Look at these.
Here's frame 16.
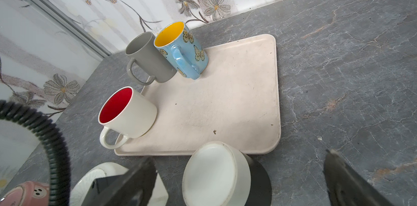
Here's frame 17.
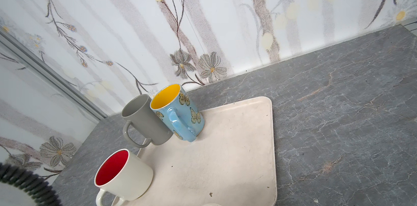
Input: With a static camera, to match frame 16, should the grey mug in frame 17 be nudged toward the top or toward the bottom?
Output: Toward the top
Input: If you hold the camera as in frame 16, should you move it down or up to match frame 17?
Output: Up
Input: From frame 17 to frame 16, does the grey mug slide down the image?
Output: No
